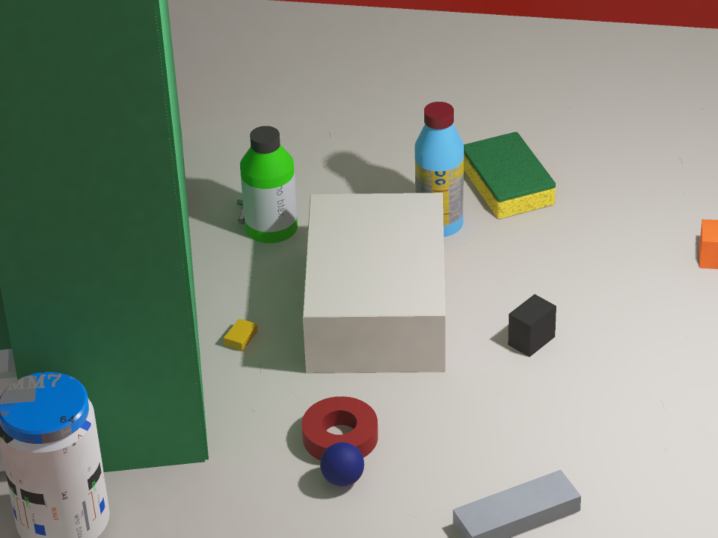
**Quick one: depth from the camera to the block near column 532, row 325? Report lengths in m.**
1.94

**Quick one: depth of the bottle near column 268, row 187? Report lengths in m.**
2.06

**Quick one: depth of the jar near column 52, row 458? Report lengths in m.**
1.71

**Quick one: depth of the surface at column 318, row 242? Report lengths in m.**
1.99

